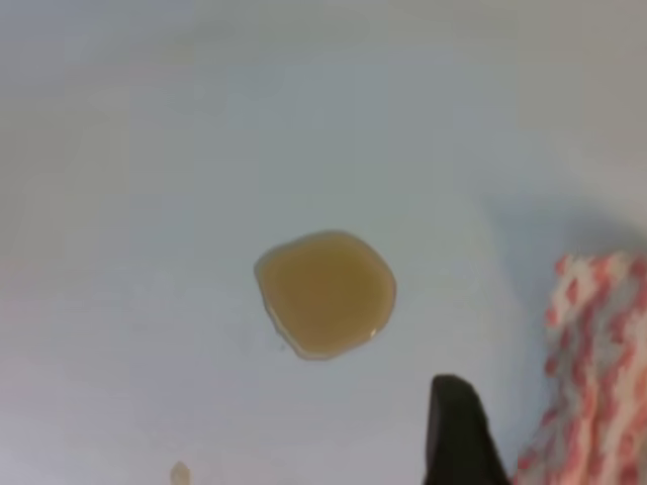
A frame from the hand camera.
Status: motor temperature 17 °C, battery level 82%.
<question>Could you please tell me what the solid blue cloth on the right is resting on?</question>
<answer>The cloth on the right is actually red and white, not solid blue, and it appears to be on the pale surface.</answer>
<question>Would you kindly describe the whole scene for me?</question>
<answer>A smooth, pale surface fills most of the view, with a glossy brownish spill near the middle and a much smaller drop near the bottom edge. A red and white textured cloth is partly visible at the right. A dark, blurry gripper finger reaches in from the bottom.</answer>
<question>What distance is pixel (40, 424) from the camera at? A rough figure will do. Tell me briefly.</question>
<answer>From the lens, pixel (40, 424) is about 276 millimetres away.</answer>
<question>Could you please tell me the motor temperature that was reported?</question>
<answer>17 °C</answer>
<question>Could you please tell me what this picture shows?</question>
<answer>It shows a small puddle of brownish liquid on a pale surface, with part of a red and white textured cloth and a dark gripper finger at the edges.</answer>
